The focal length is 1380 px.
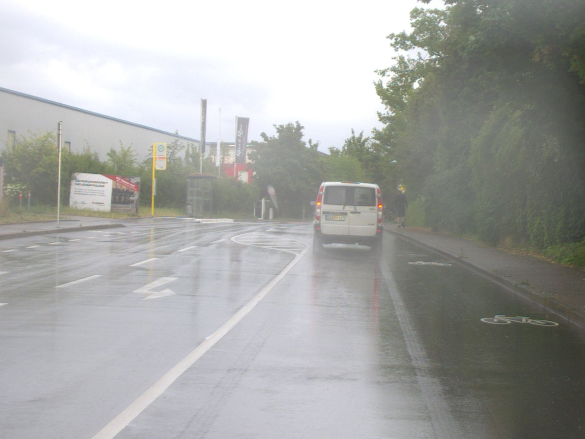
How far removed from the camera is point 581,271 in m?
27.0

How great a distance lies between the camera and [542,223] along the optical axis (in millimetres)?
34471

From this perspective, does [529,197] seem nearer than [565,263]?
No

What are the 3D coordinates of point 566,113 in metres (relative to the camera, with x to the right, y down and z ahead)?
(5.22, -2.01, 26.20)

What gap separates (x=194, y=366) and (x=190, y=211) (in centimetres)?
6740

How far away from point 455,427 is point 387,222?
26143 mm

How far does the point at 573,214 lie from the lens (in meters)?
31.3

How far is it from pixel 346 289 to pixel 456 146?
53.7ft

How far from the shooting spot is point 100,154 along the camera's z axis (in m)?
69.6

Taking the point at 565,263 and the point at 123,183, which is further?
the point at 123,183

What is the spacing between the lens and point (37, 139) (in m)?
62.5

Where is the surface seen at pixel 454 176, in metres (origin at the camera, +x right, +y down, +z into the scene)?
(5.82, -1.52, 49.33)

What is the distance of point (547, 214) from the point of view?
111ft

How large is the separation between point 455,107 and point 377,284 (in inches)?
642

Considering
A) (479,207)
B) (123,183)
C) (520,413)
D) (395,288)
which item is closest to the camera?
(520,413)

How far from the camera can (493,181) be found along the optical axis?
44895 mm

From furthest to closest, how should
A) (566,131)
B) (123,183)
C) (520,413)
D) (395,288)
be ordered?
(123,183)
(395,288)
(566,131)
(520,413)

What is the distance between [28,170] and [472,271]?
36.3m

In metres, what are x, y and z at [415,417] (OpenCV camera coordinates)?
(0.87, 1.39, 9.73)

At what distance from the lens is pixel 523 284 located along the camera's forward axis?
2364 centimetres

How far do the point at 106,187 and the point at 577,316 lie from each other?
4824 cm

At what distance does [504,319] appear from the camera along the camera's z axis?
18.4m

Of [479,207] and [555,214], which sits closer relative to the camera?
[555,214]
